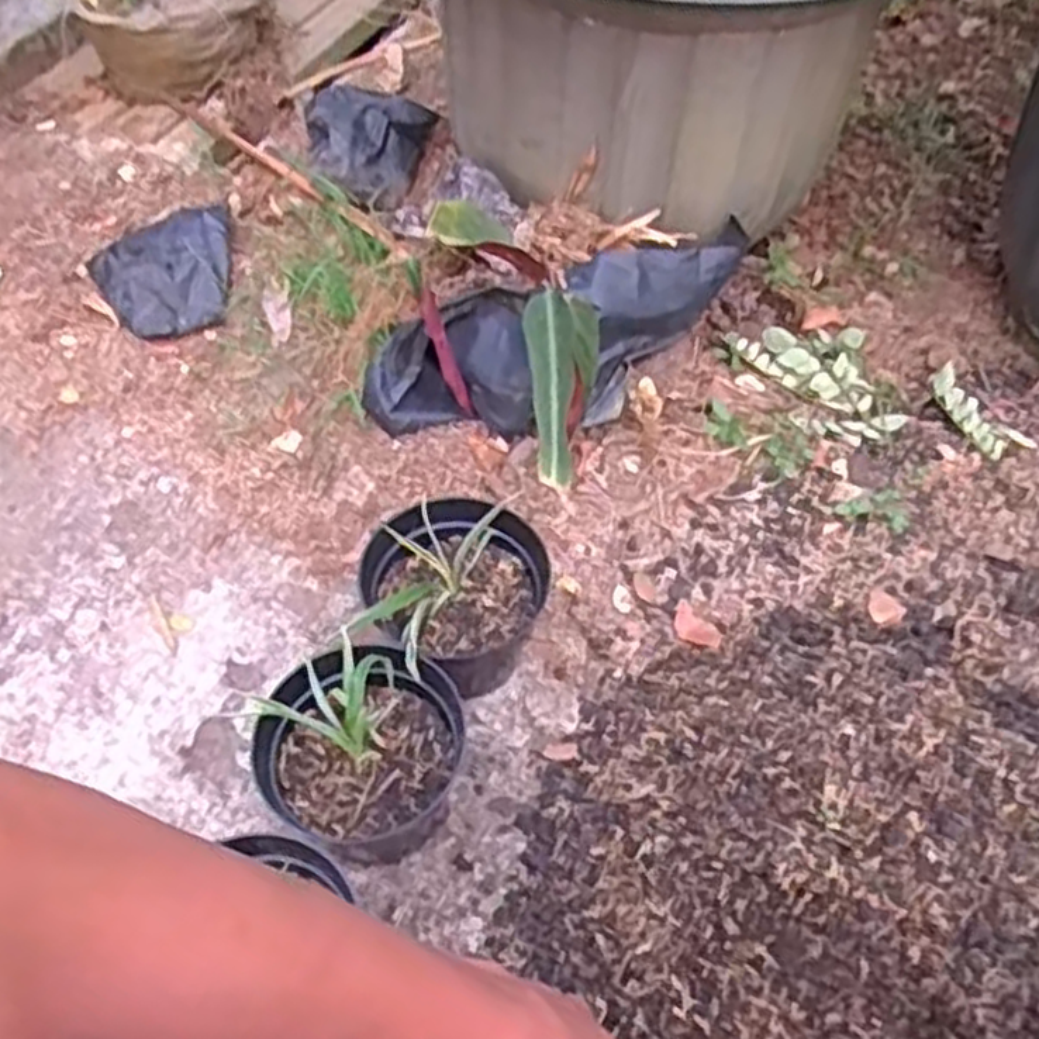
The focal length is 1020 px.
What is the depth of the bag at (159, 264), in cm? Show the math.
Edges: (87, 269), (231, 269)
Real size ≈ 14.4 cm
Apparent size = 231 − 87 = 144 px
Depth = focal length × real size / apparent size = 1020 × 14.4 / 144 = 102.0 cm
